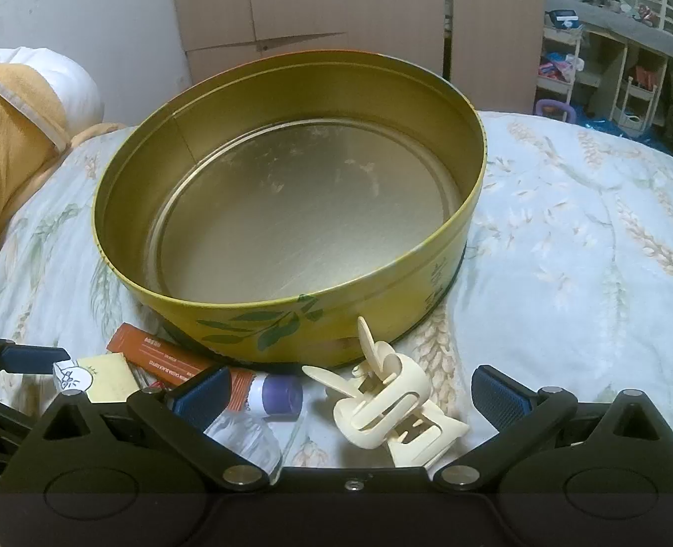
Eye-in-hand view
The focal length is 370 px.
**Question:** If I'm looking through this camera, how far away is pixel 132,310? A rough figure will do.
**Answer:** It's 26 centimeters away.

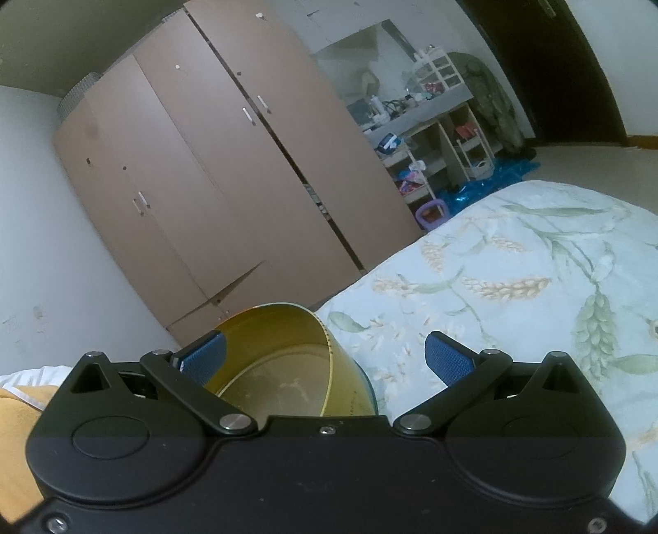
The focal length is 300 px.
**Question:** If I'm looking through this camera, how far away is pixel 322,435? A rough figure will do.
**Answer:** It's 5 centimeters away.

